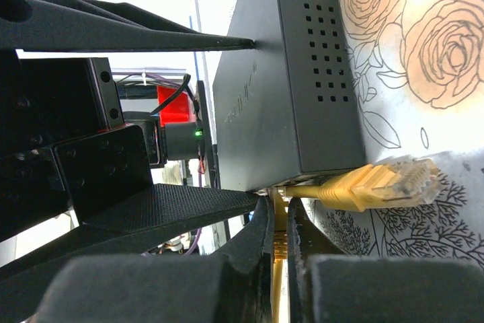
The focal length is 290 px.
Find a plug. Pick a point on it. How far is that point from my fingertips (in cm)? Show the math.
Where the fingertips would meet: at (282, 200), depth ~ 14.9 cm
Plug: at (392, 183), depth ~ 7.9 cm
Forward = object depth - fingertip depth = 7.9 - 14.9 = -7.0 cm
Right of the fingertips ~ 3.1 cm
Down from the fingertips ~ -1.3 cm
Total distance = sqrt(forward**2 + right**2 + down**2) = sqrt((-7.0)**2 + 3.1**2 + (-1.3)**2) = 7.8 cm
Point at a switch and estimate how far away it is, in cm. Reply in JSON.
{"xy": [278, 101], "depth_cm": 10.5}
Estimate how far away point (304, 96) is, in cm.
9.8
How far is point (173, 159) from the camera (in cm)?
47.0
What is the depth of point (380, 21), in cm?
9.1
